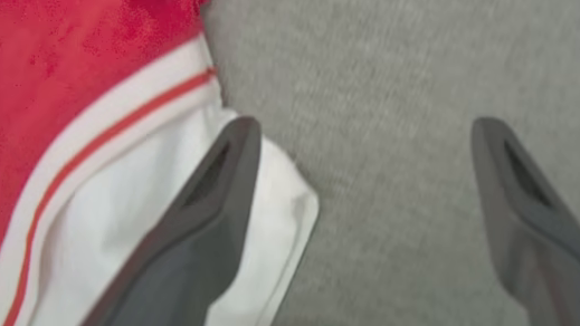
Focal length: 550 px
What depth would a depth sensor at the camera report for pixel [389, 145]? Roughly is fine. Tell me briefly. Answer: 7 in.
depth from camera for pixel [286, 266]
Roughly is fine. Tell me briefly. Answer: Maybe 7 in.
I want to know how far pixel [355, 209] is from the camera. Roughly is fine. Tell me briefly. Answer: 7 in or so.
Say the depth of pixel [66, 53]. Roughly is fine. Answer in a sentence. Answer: I'd say 7 in.
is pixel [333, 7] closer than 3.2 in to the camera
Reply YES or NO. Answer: NO
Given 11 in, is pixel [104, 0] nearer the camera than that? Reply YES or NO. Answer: YES
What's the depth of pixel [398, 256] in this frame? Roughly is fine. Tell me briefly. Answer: Depth: 7 in.
